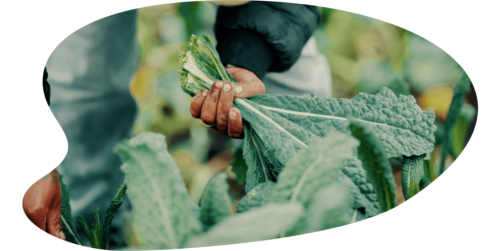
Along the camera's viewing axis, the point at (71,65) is 93cm out.
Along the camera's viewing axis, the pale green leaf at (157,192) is 51cm out.
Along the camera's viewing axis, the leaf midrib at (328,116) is 69cm out.
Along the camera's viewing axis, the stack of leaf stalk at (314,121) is 69cm out.
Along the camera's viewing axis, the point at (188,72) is 77cm out.
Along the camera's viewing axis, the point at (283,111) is 71cm out.
